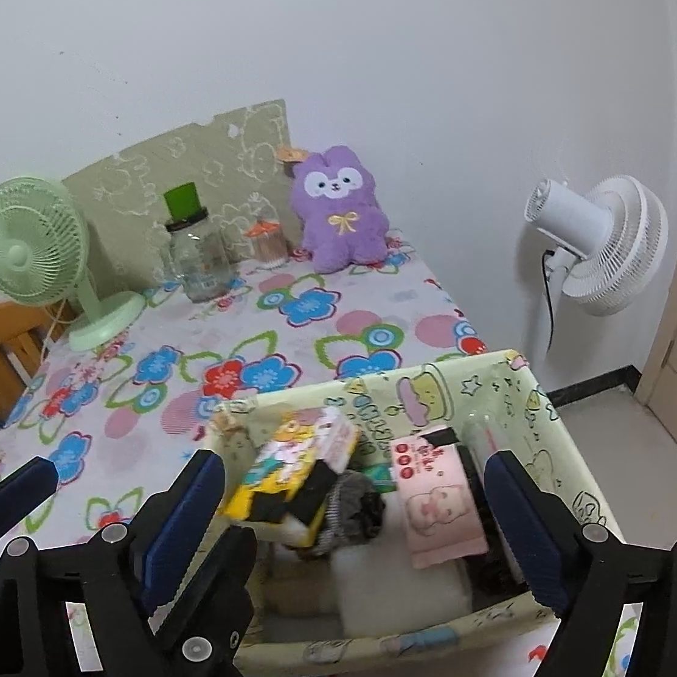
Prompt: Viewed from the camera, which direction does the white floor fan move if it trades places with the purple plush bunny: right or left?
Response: left

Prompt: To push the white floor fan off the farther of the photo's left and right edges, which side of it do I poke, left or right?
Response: right

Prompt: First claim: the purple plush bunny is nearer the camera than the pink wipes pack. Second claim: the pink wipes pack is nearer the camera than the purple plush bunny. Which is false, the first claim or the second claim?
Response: the first claim

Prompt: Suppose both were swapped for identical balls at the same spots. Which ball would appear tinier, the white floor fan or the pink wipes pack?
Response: the white floor fan

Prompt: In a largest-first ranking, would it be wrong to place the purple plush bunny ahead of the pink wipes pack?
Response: no

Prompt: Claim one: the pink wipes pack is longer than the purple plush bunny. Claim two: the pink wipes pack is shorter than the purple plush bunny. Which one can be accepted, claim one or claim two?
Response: claim two

